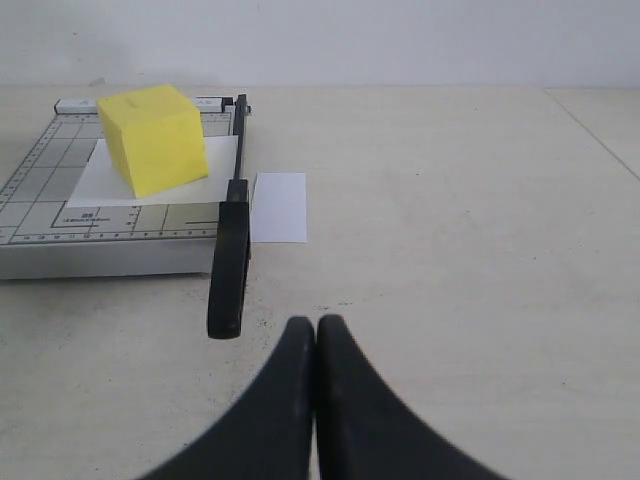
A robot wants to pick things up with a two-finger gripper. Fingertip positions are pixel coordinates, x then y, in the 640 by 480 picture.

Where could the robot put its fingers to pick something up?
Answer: [[203, 271], [266, 268]]

